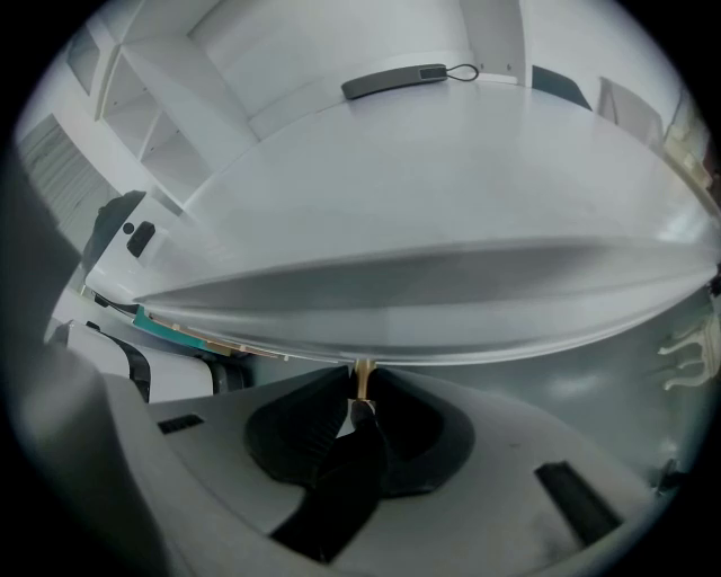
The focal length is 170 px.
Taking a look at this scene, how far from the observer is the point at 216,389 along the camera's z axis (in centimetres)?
63.1

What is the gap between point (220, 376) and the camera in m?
0.689
